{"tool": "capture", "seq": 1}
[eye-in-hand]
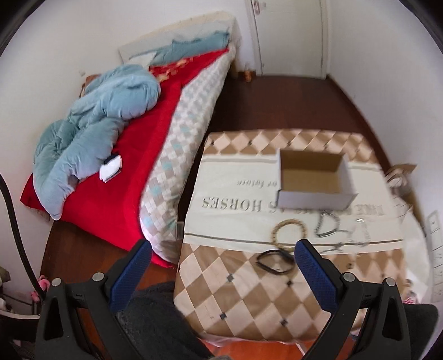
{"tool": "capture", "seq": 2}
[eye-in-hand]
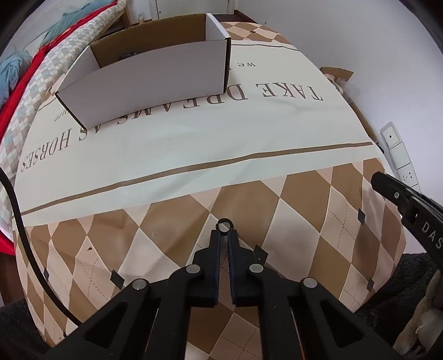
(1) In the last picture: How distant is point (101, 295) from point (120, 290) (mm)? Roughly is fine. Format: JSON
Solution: {"value_mm": 24}
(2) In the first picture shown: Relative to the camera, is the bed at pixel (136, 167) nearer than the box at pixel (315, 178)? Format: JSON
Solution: {"value": false}
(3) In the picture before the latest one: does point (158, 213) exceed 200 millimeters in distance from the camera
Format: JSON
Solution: {"value": true}
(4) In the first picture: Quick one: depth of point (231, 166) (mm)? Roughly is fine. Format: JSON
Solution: {"value_mm": 481}
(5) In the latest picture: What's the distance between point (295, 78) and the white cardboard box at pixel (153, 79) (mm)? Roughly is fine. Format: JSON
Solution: {"value_mm": 191}
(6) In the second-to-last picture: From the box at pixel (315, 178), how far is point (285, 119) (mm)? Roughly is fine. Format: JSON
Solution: {"value_mm": 1032}
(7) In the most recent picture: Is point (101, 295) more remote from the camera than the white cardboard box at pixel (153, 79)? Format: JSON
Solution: {"value": false}
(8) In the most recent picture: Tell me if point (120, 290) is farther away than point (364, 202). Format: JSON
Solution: {"value": false}
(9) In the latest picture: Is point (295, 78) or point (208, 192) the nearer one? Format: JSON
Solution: {"value": "point (208, 192)"}
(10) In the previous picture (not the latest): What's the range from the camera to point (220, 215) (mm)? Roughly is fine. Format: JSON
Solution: {"value_mm": 397}
